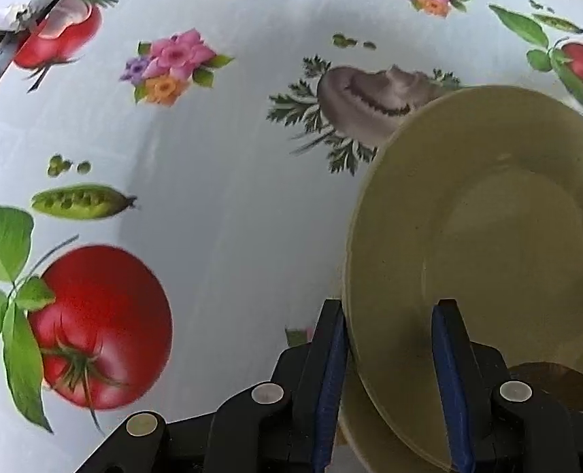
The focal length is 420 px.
Query: The yellow plate at <498, 228> is how far from the camera? In mm, please.
Result: Estimated at 140mm.
Query: The spot at <92, 92> is how far from the camera? In mm, please.
Result: Estimated at 196mm.
Query: The spot at <60, 338> is how far from the camera? In mm, please.
Result: Estimated at 151mm.
Query: The spot at <295, 463> is how far from the camera? In mm, please.
Result: Estimated at 67mm.
